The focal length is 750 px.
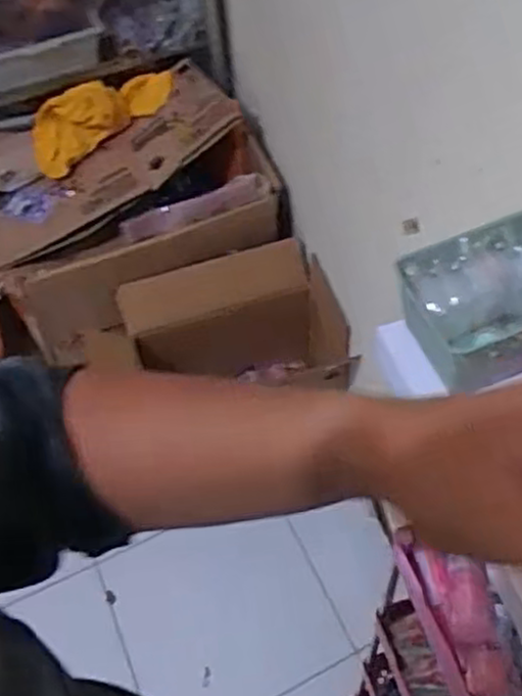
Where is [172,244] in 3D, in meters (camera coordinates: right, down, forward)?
(-0.166, -0.194, 1.406)

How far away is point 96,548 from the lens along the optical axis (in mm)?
459

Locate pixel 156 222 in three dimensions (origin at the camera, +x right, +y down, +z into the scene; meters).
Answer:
(-0.190, -0.231, 1.370)

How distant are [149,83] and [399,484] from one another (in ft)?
4.436

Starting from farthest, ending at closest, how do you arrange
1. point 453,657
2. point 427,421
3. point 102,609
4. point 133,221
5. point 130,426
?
point 102,609, point 133,221, point 453,657, point 130,426, point 427,421

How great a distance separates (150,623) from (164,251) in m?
0.718

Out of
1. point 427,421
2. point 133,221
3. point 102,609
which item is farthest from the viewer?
point 102,609

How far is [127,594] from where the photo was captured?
151.9cm

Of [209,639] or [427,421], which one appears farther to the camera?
[209,639]

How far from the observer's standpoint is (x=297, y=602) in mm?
1482

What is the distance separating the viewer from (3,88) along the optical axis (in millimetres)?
1432

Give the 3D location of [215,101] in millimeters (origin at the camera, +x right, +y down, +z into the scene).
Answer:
(-92, -490, 1471)

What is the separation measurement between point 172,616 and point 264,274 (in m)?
0.694

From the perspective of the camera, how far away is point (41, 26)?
1.390m

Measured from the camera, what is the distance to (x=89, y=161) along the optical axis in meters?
1.489

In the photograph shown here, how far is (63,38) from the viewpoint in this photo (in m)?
1.417

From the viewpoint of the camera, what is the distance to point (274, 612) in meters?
1.482

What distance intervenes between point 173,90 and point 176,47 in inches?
6.05

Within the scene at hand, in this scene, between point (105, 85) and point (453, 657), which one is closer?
point (453, 657)

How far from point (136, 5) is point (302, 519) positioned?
3.556ft

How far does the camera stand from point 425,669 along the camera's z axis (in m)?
0.906

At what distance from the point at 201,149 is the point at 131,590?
34.96 inches

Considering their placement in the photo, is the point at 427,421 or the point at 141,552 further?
the point at 141,552
